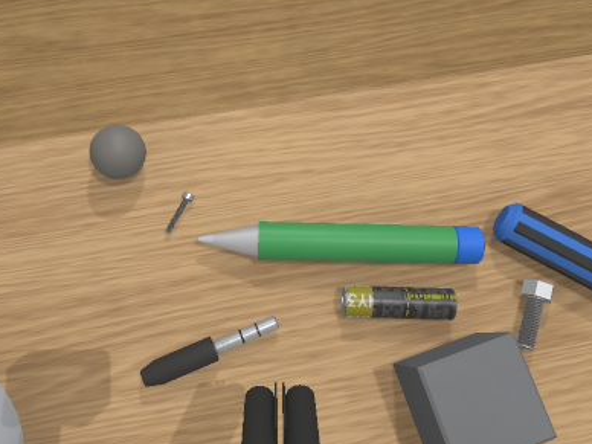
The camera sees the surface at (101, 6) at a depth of 1220 mm.
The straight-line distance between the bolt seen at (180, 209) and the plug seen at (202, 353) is 66 mm.
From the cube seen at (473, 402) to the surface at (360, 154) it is 124 mm.
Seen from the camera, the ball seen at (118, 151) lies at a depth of 250 mm.
